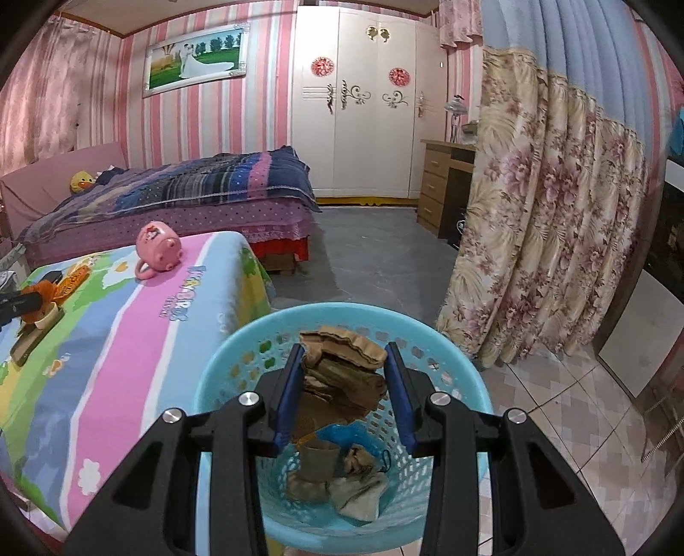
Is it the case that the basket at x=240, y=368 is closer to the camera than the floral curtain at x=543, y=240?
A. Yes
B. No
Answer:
A
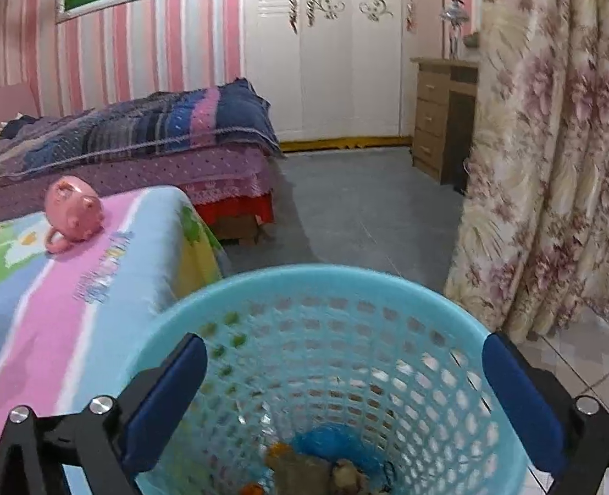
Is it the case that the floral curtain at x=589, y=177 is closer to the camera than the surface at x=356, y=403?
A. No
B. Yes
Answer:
A
